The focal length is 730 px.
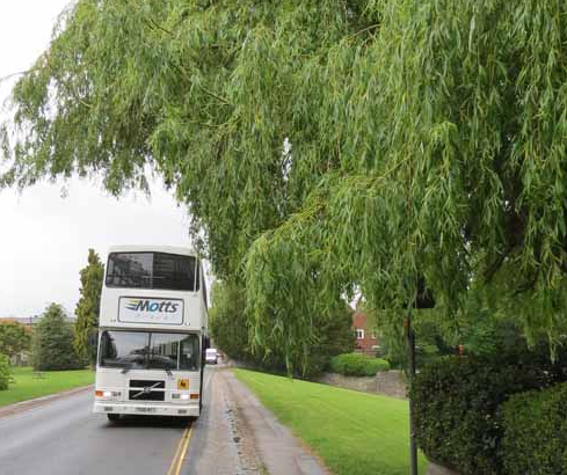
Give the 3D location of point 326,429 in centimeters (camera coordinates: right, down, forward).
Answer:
(107, 478, 1856)

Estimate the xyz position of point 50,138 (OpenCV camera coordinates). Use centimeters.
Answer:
(-364, -155, 1129)

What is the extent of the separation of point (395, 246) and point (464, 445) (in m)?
2.64

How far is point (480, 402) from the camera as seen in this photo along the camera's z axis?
673 centimetres

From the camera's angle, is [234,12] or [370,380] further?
[370,380]

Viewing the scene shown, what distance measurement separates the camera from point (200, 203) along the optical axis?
7.94 m

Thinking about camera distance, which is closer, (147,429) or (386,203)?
(386,203)

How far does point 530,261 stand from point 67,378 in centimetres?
5269

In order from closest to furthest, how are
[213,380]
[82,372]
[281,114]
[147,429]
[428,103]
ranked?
[428,103] → [281,114] → [147,429] → [213,380] → [82,372]

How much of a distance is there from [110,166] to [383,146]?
6.36m

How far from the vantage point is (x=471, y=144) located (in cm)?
479

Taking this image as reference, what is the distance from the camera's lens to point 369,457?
43.4 feet

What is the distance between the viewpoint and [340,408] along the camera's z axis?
25.7m

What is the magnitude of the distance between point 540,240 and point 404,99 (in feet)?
4.95

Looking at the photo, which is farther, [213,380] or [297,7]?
[213,380]

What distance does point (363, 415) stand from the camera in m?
22.9

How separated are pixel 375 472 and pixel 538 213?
25.0 ft

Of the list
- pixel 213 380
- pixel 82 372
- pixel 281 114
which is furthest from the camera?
pixel 82 372

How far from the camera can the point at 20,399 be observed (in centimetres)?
3162

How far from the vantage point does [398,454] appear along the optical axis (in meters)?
13.7

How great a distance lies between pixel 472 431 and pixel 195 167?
144 inches

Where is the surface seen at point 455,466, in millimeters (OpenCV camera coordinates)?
(1677, 2234, 7307)

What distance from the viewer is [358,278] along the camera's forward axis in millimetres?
5424
